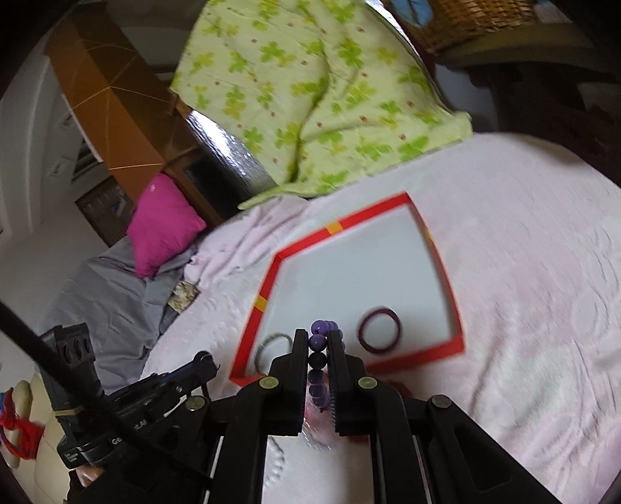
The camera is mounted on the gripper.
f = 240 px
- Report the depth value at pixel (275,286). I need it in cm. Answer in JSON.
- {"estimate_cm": 41}
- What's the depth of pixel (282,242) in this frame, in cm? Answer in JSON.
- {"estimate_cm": 61}
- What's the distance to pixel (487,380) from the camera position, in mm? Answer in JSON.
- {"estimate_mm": 126}
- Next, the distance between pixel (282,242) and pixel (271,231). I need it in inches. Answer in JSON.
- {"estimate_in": 2}
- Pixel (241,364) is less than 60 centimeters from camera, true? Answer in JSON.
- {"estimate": true}
